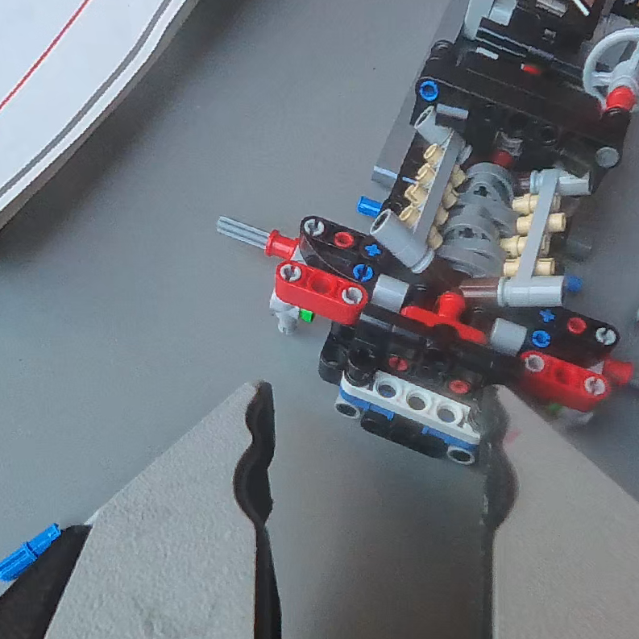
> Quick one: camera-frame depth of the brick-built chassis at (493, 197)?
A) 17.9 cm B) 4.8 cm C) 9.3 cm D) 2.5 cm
A) 17.9 cm
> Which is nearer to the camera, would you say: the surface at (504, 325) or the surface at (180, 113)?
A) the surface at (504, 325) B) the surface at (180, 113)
A) the surface at (504, 325)
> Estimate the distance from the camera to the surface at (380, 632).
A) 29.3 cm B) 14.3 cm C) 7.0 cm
B) 14.3 cm
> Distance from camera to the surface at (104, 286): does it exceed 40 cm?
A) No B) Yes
A) No
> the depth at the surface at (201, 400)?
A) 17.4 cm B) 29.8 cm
A) 17.4 cm
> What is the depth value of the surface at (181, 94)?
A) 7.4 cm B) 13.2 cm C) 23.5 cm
C) 23.5 cm
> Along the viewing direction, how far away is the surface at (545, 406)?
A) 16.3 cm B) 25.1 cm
A) 16.3 cm
